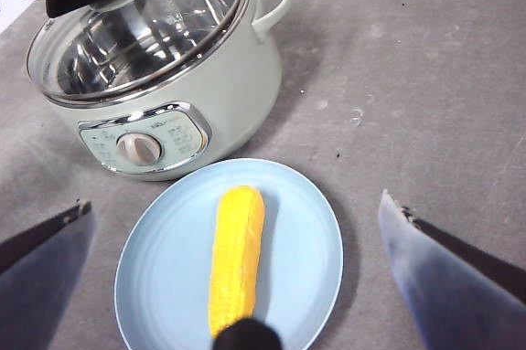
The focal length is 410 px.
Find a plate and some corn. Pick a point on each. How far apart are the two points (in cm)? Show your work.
Plate: at (163, 273), depth ≈ 37.9 cm
Corn: at (240, 212), depth ≈ 35.3 cm
Offset across the image ≈ 9.3 cm
Depth offset = 37.9 - 35.3 = 2.6 cm
Distance = √(offset across the image² + depth offset²) = √(9.3² + 2.6²) = 9.7 cm
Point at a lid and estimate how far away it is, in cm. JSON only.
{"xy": [91, 54], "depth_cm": 49.0}
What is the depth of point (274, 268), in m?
0.349
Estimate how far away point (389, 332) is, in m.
0.295
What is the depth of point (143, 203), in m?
0.447
